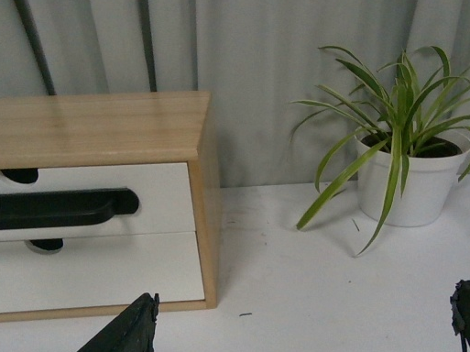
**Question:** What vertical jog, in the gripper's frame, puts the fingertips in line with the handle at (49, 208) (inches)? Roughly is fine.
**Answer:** Down 4 in.

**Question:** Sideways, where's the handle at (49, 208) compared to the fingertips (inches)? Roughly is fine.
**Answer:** Left 8 in.

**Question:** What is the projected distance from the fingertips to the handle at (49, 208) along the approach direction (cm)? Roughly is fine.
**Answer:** 23 cm.

